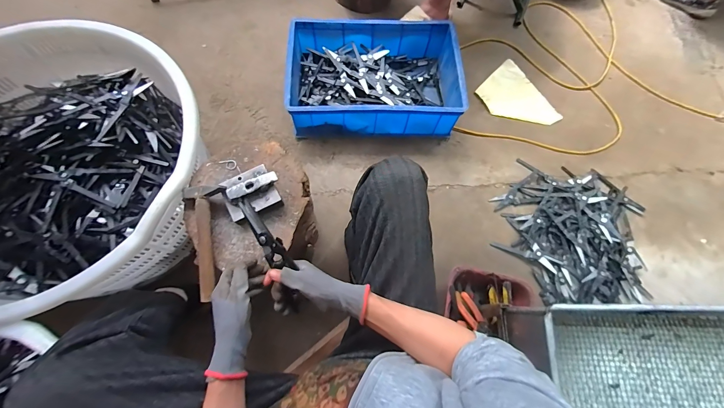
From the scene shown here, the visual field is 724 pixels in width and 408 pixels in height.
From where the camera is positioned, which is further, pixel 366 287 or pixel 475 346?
pixel 366 287

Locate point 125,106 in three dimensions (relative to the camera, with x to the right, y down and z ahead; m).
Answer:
(-0.575, -0.236, 0.754)

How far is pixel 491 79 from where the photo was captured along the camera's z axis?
1127 millimetres

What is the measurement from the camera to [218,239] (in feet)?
1.92

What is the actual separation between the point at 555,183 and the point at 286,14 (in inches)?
43.88

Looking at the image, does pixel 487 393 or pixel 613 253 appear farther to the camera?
pixel 613 253

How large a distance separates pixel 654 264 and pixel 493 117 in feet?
2.11

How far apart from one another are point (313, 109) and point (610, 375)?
933mm

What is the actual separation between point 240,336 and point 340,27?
0.98 m

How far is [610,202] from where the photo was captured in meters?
0.95

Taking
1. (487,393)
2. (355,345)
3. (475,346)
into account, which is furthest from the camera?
(355,345)

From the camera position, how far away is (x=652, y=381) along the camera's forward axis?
2.083ft

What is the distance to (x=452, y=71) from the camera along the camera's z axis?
0.97 metres

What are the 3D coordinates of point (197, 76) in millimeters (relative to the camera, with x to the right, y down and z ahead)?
(-578, -447, 1091)

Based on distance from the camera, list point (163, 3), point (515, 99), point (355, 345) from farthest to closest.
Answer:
1. point (163, 3)
2. point (515, 99)
3. point (355, 345)

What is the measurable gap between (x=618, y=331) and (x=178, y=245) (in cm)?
99.9

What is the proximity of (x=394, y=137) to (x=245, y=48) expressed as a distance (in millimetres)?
640

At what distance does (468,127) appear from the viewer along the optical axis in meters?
1.06

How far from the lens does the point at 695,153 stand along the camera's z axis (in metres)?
1.04

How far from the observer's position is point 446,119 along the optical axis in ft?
3.08

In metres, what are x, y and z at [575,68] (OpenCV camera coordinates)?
(0.792, -0.501, 1.148)

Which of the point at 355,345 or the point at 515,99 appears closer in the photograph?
the point at 355,345

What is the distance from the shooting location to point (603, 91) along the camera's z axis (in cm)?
110.8
